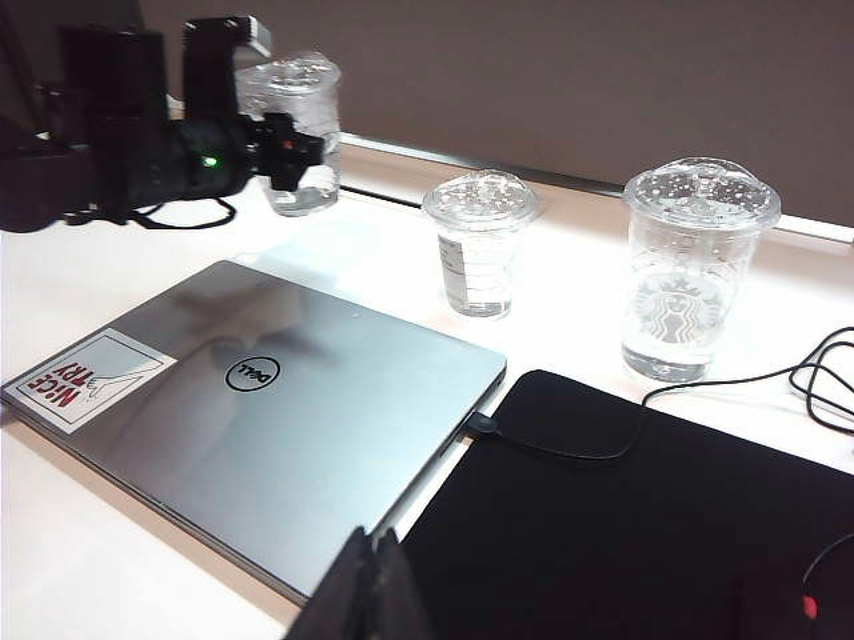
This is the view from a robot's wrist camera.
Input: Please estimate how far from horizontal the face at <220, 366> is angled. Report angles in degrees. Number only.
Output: 0
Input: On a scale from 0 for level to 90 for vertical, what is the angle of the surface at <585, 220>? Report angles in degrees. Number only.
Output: 0
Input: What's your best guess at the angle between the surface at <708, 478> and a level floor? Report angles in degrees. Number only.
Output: 0
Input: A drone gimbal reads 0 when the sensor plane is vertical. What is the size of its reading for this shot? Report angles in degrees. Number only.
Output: 35
